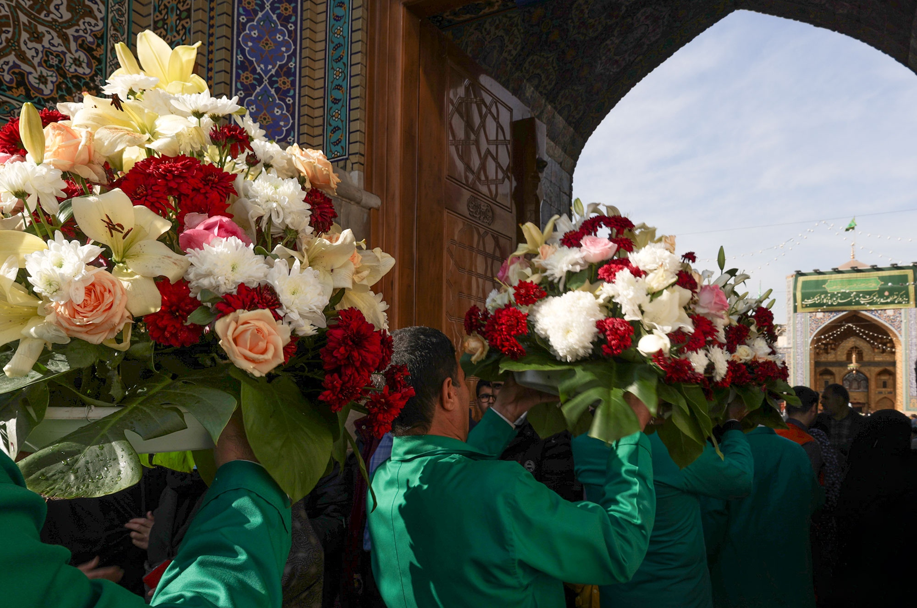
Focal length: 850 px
> Calculate the distance from the surface at <379, 400> to the white carnation at <224, 266>. [cm]
I get 31 cm.
> Tell me the distance from the viewpoint to the white carnation at <224, 266>. [cm]
It's roughly 115 cm from the lens.
> please estimate depth for the large flower arrangement at <627, 333>
[cm]
Approximately 166 cm.
> Work out how far the red carnation at <174, 316> is from the camera's viewpoint. [cm]
It's 114 cm away.
> What's the z-distance of the surface at <44, 352> from the camera in cm?
Depth: 111 cm.
